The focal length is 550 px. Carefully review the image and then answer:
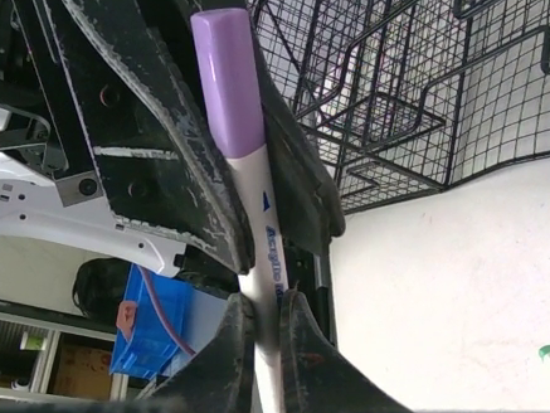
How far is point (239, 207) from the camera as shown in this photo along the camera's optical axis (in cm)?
12.4

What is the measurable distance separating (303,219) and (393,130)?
41.0cm

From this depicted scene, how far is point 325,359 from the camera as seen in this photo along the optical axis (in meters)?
0.092

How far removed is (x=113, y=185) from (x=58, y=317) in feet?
9.104

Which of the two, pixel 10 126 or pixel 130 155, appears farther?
pixel 10 126

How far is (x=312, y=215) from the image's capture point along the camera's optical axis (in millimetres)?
131

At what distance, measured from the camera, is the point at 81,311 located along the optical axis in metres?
2.716

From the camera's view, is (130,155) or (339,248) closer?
(130,155)

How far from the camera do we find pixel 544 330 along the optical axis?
0.316 meters

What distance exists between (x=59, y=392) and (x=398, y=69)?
2.688 m

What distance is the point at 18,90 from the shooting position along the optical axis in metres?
0.242

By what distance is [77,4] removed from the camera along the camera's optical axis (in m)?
0.140

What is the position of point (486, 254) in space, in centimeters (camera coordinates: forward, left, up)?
(37.5, -14.7, -3.4)

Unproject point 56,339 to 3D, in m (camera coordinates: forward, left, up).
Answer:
(2.699, 1.105, -0.671)

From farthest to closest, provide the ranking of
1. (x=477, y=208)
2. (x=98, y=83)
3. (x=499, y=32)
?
(x=499, y=32) → (x=477, y=208) → (x=98, y=83)

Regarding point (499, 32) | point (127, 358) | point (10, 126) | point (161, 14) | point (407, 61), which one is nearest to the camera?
point (161, 14)

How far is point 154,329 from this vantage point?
3.042 ft

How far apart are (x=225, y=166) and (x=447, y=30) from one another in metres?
0.427

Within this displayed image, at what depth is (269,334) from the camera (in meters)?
0.106

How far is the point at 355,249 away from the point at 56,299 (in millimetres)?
2503

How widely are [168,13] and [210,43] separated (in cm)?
3.9

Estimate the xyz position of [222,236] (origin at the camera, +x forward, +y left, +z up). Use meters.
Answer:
(0.130, 0.013, -0.007)

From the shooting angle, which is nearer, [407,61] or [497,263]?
[497,263]
